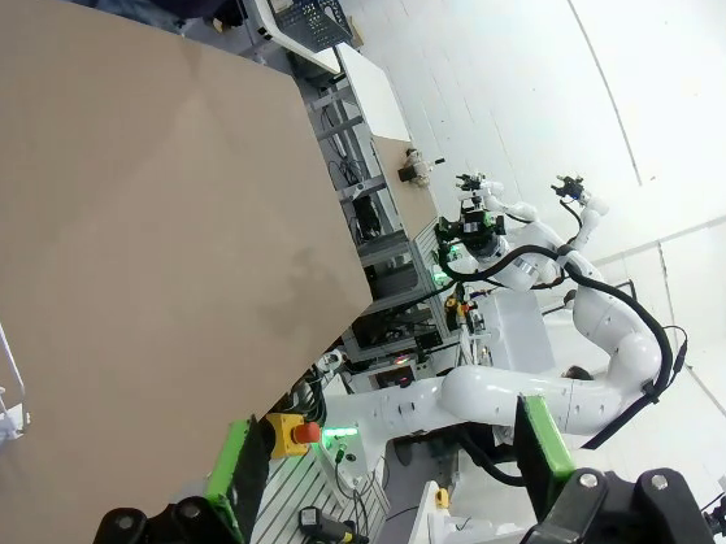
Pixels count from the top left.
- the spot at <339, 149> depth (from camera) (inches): 159.2
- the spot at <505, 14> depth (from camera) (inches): 139.6
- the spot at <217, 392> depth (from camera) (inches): 21.2
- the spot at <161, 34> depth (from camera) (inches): 24.6
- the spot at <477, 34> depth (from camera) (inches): 144.4
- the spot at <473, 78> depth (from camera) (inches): 147.9
